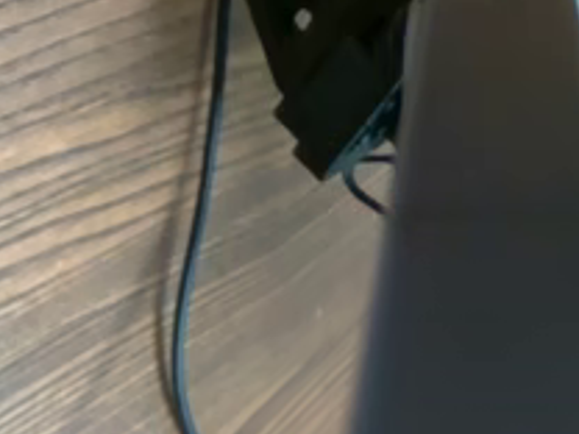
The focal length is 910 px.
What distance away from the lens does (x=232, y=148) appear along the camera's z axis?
356mm

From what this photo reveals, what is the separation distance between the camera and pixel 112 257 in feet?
1.064

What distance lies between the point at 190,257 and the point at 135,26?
93 millimetres

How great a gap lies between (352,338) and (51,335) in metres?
0.196

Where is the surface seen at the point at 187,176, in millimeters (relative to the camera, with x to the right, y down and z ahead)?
(-36, -15, 343)

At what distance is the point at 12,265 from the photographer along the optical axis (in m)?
0.293

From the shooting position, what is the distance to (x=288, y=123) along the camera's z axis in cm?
28.1

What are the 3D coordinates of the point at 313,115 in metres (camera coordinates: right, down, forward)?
(0.008, -0.031, 0.275)

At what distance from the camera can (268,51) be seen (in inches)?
11.64

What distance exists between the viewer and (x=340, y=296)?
1.484 feet

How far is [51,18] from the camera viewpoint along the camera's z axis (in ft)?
0.910

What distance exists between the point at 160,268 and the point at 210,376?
0.065m

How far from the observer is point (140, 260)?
1.102ft

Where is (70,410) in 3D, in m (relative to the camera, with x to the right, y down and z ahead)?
(-0.075, 0.068, 0.330)

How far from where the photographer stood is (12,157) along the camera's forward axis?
11.09 inches
